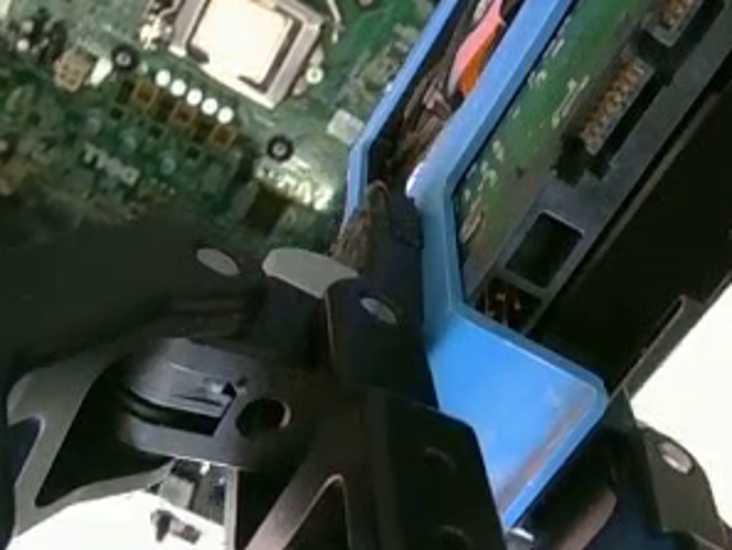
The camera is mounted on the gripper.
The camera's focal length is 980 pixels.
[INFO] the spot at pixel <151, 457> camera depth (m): 0.11
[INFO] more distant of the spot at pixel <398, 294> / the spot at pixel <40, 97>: spot at pixel <40, 97>
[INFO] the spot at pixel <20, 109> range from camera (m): 0.44
